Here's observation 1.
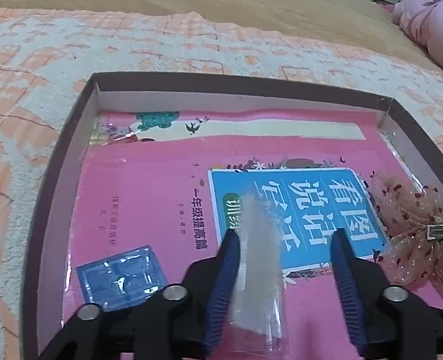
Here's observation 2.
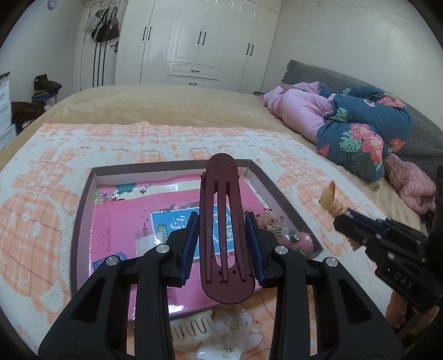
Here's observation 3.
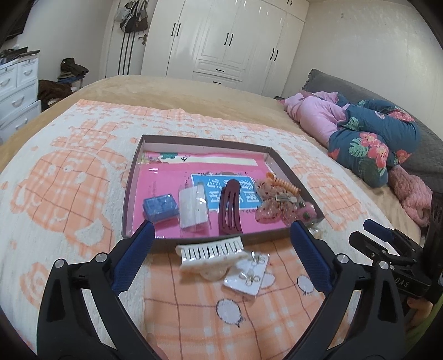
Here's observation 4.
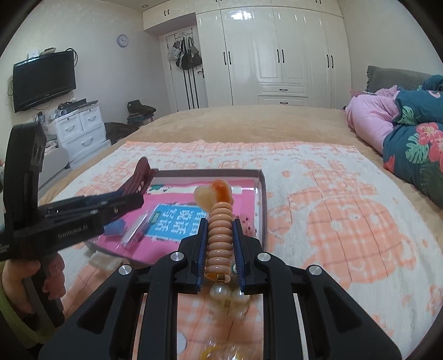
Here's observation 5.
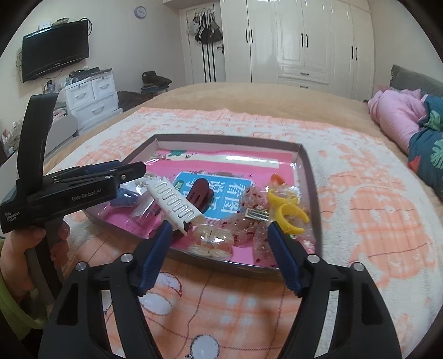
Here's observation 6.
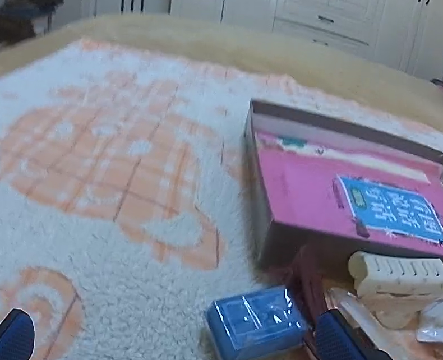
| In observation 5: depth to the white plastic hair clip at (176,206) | 16.6 cm. |
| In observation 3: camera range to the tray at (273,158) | 39.8 cm. |
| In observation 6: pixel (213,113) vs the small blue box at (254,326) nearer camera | The small blue box at (254,326). |
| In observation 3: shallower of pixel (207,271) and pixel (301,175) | Pixel (207,271). |
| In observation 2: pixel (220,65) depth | 221.1 cm. |
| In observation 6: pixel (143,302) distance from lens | 17.3 cm. |
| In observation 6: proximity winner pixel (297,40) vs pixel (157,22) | Pixel (157,22). |
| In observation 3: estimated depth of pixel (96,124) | 36.3 cm. |
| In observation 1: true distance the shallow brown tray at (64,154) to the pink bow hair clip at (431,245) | 24.7 cm. |
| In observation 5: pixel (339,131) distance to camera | 42.2 cm. |
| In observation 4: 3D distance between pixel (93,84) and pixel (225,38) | 195.2 cm. |
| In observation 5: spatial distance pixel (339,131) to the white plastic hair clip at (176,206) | 52.6 cm. |
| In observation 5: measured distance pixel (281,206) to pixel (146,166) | 26.1 cm. |
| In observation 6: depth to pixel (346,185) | 33.4 cm. |
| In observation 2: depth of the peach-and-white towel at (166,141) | 40.2 cm. |
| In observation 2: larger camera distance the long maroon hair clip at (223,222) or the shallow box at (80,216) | The shallow box. |
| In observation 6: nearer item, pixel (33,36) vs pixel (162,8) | Pixel (33,36). |
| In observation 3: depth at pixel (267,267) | 19.6 cm. |
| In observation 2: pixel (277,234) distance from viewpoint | 21.1 cm. |
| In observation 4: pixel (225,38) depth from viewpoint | 186.5 cm. |
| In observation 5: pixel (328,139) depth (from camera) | 36.6 cm. |
